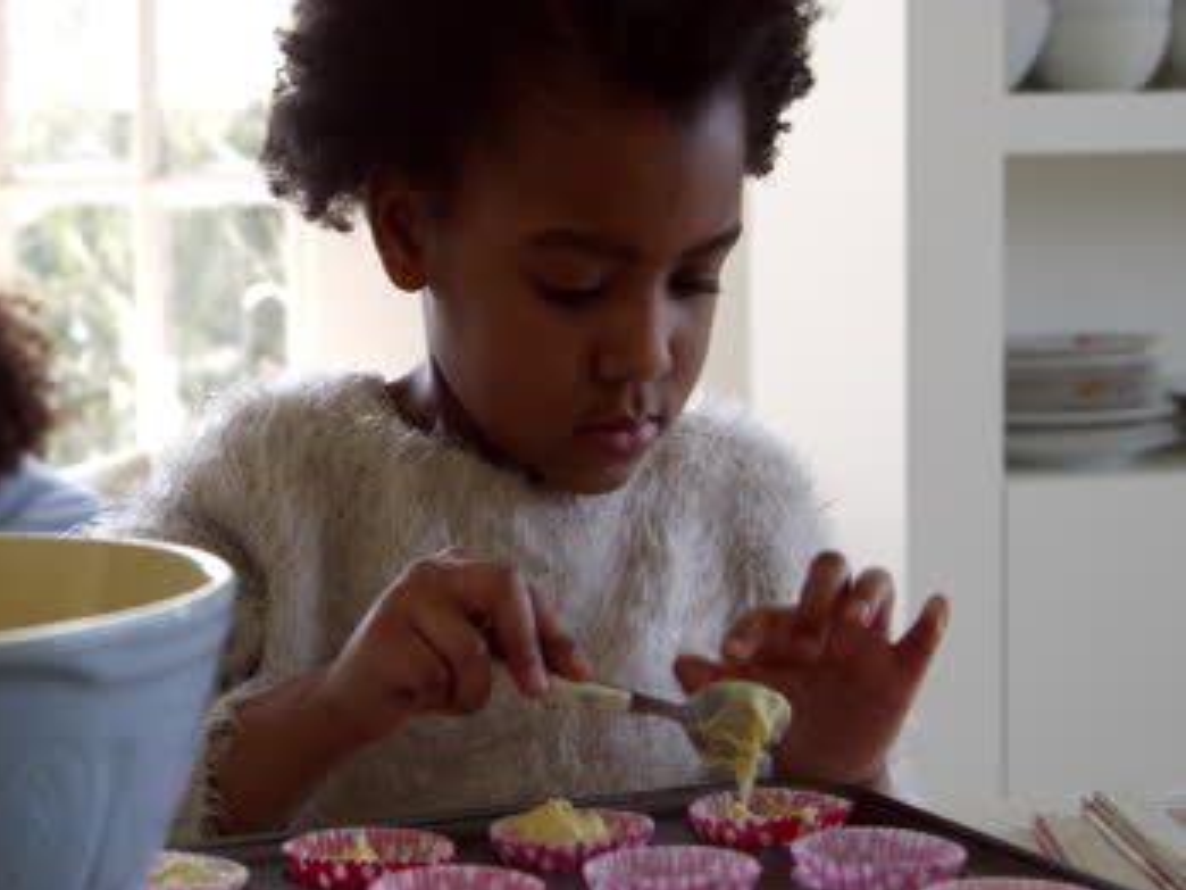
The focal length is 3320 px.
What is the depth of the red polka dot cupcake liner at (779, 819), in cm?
147.3
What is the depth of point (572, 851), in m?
1.450
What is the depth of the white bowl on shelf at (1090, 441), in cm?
384.2
